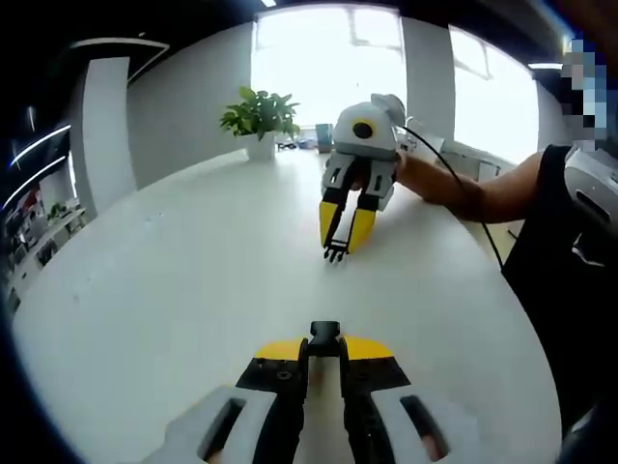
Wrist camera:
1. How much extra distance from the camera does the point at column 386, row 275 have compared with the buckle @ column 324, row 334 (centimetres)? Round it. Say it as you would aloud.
Seven centimetres.
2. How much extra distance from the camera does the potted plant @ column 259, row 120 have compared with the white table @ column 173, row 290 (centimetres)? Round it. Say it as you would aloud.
Fifty-six centimetres.
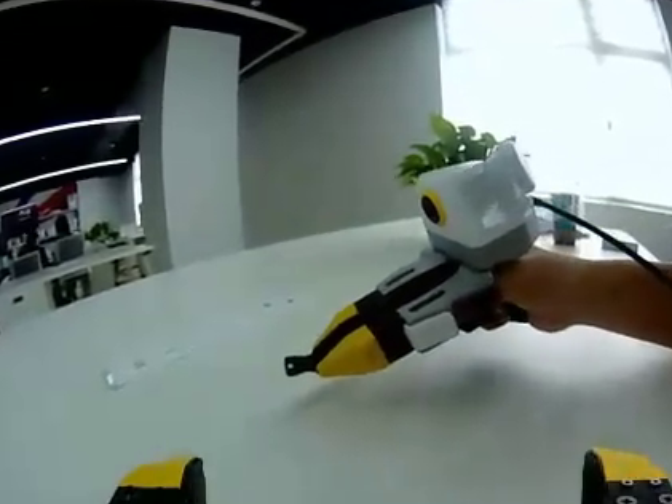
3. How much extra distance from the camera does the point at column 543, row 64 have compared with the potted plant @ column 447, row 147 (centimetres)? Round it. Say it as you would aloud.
Ninety-two centimetres.
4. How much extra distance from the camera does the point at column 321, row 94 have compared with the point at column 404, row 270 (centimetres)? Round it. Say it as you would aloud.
Two hundred sixty-nine centimetres.
